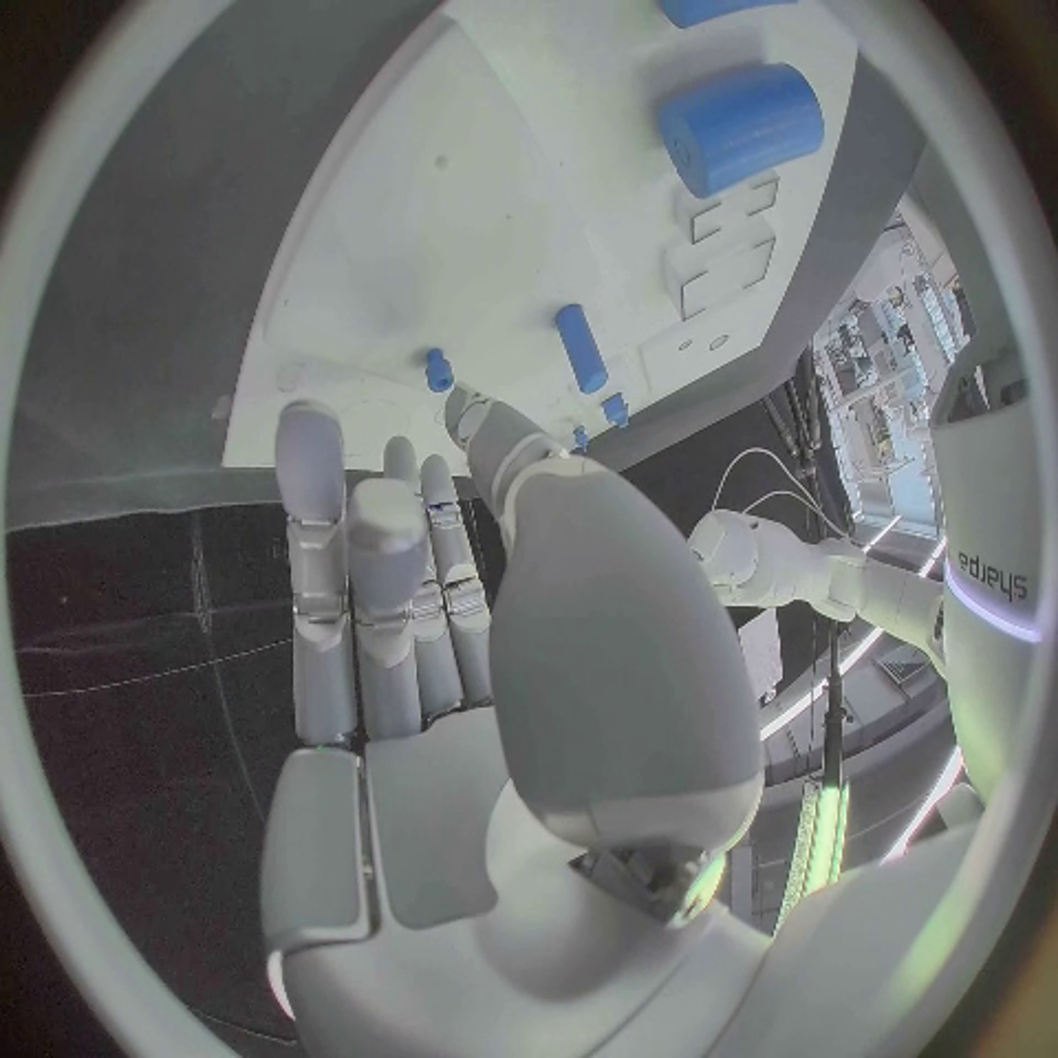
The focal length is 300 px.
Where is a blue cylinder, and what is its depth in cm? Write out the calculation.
Position in the image: (571, 320)
Edge pixels: (566, 307), (597, 390)
Span in pixels = sqrt((597 - 566)^2 + (390 - 307)^2) = 89 px
Physical span: about 4.1 cm
Depth = focal length * physical span / span in pixels = 300 * 4.1 / 89 = 13.8 cm
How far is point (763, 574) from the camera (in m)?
0.330
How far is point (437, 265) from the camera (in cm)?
10.5
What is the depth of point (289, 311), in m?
0.088
